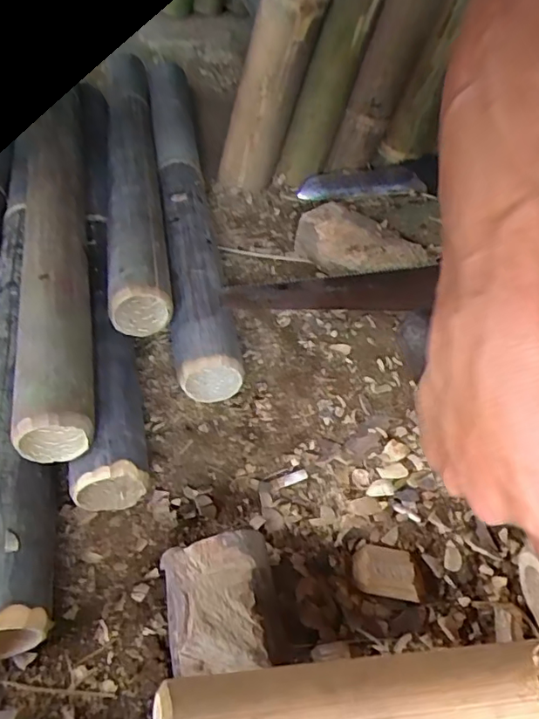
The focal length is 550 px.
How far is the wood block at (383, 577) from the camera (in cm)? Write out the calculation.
Endpoints: (352, 569), (422, 582)
Real size ≈ 5.4 cm
Size in pixels = sqrt((422 - 352)^2 + (582 - 569)^2) = 71 px
Distance = focal length * real size / size in pixels = 550 * 5.4 / 71 = 41.8 cm
